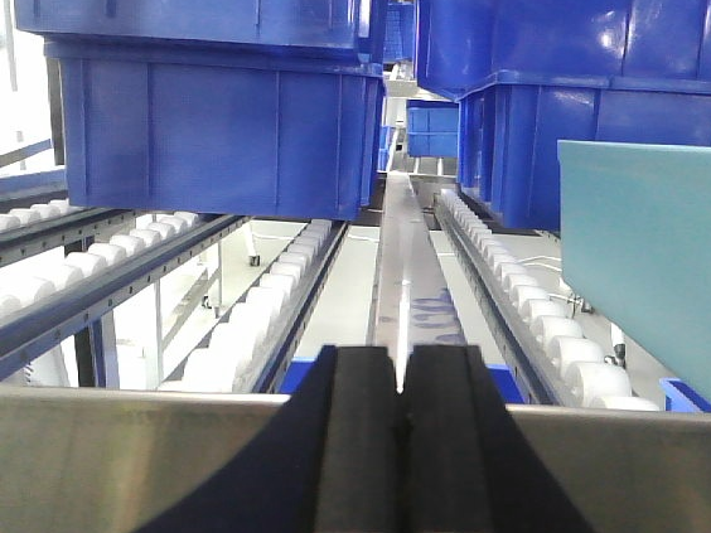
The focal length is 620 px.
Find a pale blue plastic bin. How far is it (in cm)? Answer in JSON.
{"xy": [685, 248], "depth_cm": 29.4}
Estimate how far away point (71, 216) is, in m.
0.694
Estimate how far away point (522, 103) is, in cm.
68.2
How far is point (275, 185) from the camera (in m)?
0.672
